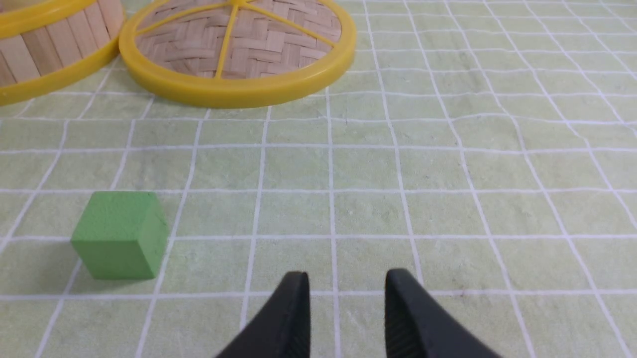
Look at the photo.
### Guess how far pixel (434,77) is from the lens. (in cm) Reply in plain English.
From where the picture was taken, pixel (434,77) is about 40.1 cm away.

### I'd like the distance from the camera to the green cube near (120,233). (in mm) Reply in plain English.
The distance from the camera to the green cube near (120,233) is 227 mm.

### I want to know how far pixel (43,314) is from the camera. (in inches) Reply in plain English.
The camera sees pixel (43,314) at a depth of 9.1 in.

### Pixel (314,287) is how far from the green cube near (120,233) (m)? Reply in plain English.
Measured in 3D, the distance from the green cube near (120,233) to pixel (314,287) is 0.103 m.

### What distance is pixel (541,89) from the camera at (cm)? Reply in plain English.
From where the picture was taken, pixel (541,89) is about 39.1 cm away.

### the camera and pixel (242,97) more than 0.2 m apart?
Yes

